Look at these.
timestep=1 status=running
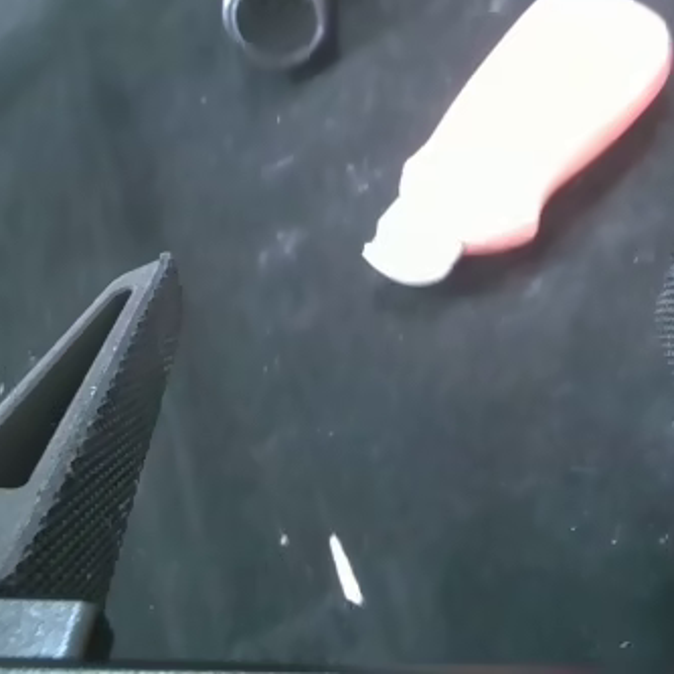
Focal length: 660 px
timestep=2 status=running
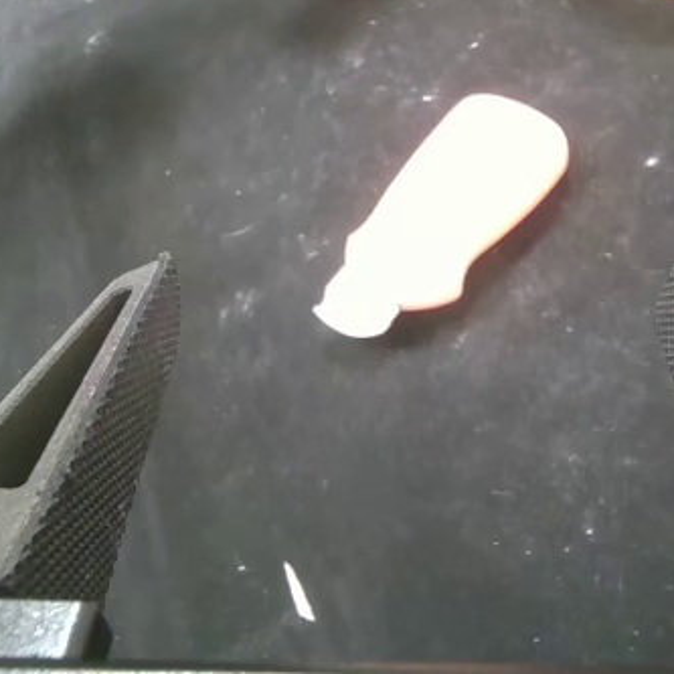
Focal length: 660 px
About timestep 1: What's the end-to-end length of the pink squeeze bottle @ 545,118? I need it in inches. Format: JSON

{"answer_in": 4.7}

